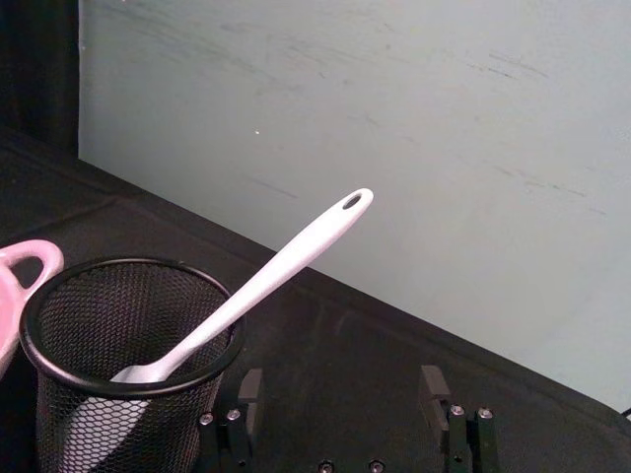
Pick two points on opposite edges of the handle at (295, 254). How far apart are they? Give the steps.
Actual size ≈ 13.4 cm
Opposite edges: (160, 369), (371, 192)
Size in pixels = √((371 − 160)² + (369 − 192)²) = 275 px
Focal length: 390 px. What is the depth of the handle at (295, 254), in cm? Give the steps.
Depth = focal length × actual size / size in pixels = 390 × 13.4 / 275 = 19.0 cm
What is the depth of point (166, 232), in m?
0.41
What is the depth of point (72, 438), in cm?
15.2
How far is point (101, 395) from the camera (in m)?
0.13
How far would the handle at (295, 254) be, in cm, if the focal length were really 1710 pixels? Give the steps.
Depth = focal length × actual size / size in pixels = 1710 × 13.4 / 275 = 83.3 cm
